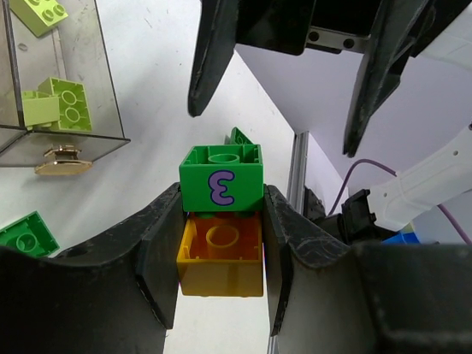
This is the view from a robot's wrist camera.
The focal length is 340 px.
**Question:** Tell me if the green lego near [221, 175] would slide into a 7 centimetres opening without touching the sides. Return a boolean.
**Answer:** true

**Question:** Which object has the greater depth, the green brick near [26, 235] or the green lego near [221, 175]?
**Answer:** the green brick

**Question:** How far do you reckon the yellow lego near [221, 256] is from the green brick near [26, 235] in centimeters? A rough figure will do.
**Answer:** around 17 centimetres

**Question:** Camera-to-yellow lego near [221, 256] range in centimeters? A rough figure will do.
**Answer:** around 12 centimetres

